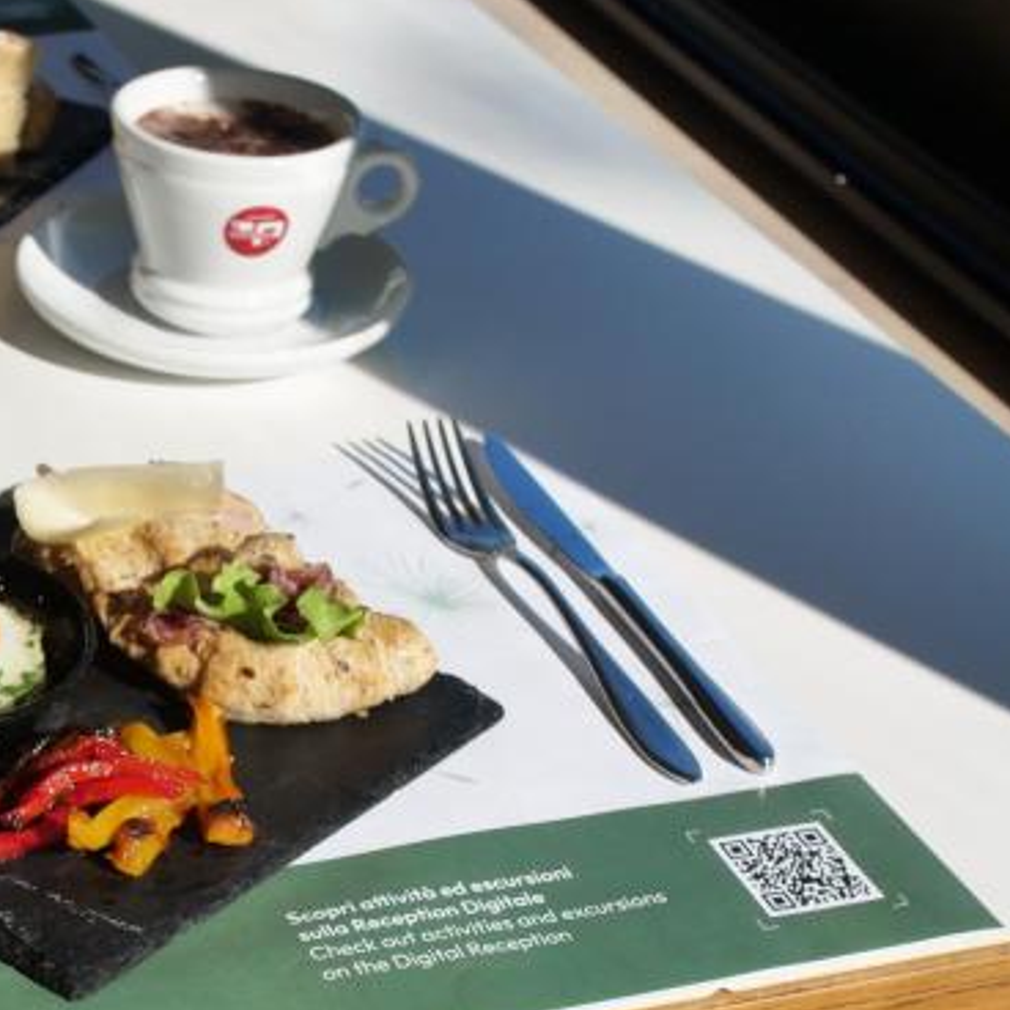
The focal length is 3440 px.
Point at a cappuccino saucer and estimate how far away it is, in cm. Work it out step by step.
Location: (138, 338)
Edge pixels: (17, 275), (393, 325)
Apparent size = √((393 − 17)² + (325 − 275)²) = 379 px
Physical size ≈ 14.7 cm
Depth = focal length × physical size ÷ apparent size = 3440 × 14.7 ÷ 379 = 133.4 cm
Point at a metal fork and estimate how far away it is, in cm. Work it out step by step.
Location: (498, 544)
Edge pixels: (410, 426), (690, 780)
Apparent size = √((690 − 410)² + (780 − 426)²) = 451 px
Physical size ≈ 15.8 cm
Depth = focal length × physical size ÷ apparent size = 3440 × 15.8 ÷ 451 = 120.5 cm
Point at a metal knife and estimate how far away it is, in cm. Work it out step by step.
Location: (629, 616)
Edge pixels: (484, 437), (767, 769)
Apparent size = √((767 − 484)² + (769 − 437)²) = 436 px
Physical size ≈ 14.7 cm
Depth = focal length × physical size ÷ apparent size = 3440 × 14.7 ÷ 436 = 116.0 cm
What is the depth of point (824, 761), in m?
1.11
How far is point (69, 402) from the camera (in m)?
1.27
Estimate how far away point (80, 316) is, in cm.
130.7
